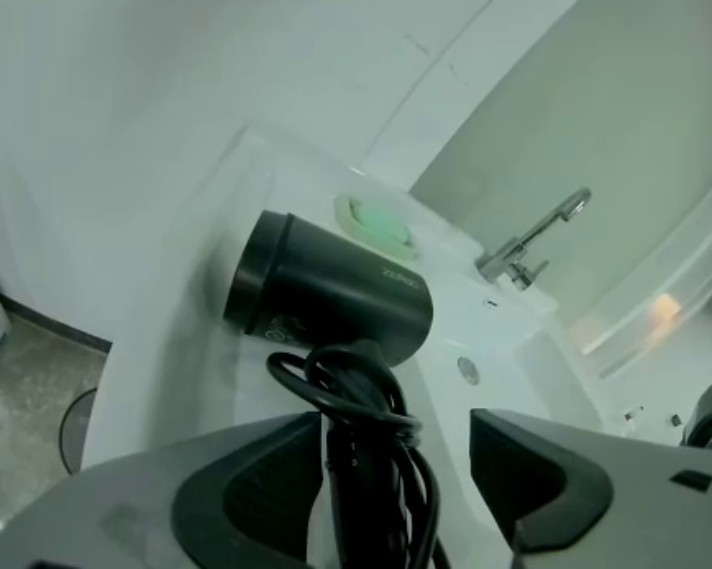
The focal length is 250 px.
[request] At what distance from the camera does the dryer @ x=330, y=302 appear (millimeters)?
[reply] 129
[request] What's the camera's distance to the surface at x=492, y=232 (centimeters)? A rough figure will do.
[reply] 62
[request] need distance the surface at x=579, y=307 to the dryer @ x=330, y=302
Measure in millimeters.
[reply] 1544
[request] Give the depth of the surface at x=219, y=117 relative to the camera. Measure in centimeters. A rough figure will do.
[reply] 28
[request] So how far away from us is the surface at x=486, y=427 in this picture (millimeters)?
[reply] 79
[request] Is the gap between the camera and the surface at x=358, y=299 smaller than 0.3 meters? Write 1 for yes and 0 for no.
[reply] 1
